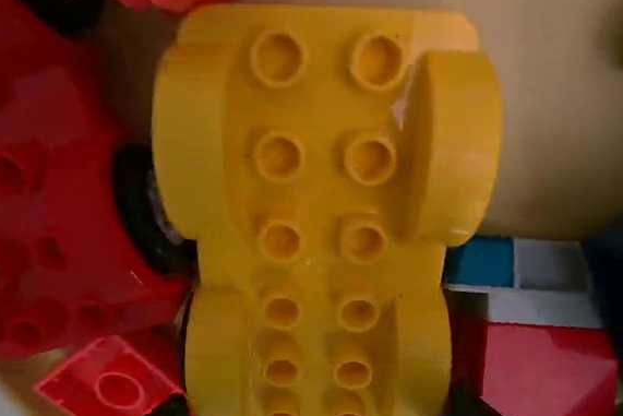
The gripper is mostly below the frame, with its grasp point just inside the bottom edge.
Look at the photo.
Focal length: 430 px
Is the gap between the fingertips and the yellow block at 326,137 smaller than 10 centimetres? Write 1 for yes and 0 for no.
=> 1
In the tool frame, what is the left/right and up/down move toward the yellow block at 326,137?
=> 0.1 centimetres to the right, then 5.9 centimetres up
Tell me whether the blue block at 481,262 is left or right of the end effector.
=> right
